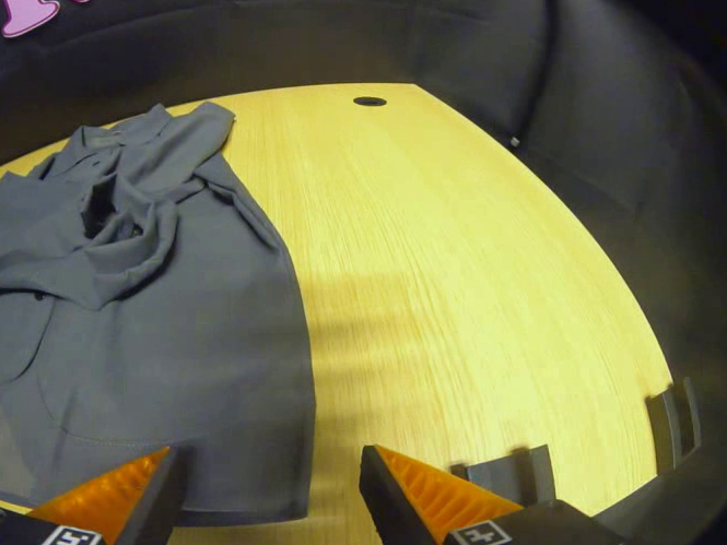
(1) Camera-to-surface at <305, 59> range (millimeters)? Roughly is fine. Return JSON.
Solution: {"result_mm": 576}
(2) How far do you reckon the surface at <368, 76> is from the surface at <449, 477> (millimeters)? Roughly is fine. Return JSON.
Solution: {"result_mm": 777}
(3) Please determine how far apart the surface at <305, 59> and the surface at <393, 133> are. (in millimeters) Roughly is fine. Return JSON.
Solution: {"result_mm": 309}
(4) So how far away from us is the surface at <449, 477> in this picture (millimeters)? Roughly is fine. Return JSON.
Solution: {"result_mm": 109}
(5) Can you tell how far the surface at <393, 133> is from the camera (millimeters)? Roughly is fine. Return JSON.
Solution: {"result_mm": 469}
